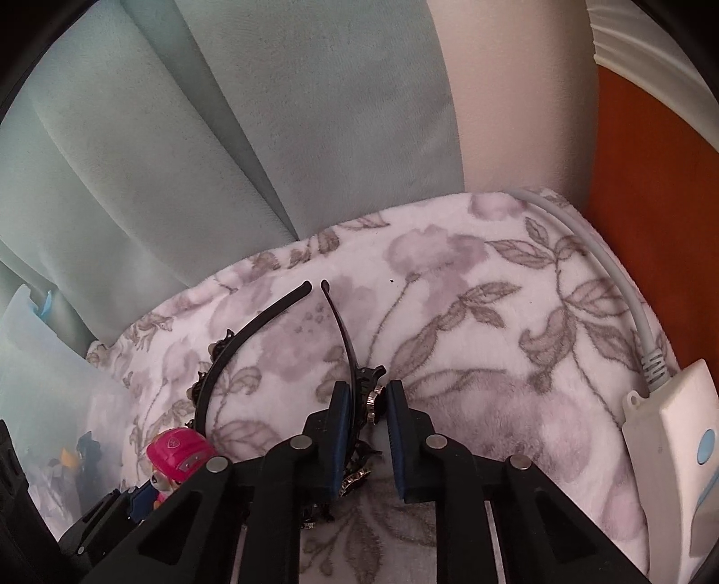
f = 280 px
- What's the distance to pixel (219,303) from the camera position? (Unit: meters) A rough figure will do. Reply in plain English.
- The camera sees pixel (219,303) at a depth of 0.21 metres.
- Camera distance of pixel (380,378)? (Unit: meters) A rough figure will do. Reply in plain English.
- The camera depth at pixel (380,378) is 0.13 metres.
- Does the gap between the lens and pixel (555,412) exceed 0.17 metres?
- no
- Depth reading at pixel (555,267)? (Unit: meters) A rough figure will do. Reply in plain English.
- Measured from the camera, pixel (555,267) is 0.12 metres away.
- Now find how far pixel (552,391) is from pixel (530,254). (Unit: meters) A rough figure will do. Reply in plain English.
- distance from pixel (530,254) to pixel (552,391) is roughly 0.08 metres
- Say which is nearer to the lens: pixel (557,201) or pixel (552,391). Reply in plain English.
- Of pixel (552,391) and pixel (557,201), the one nearer the lens is pixel (552,391).
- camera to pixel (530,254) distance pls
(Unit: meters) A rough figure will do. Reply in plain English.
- The depth of pixel (530,254) is 0.14 metres.
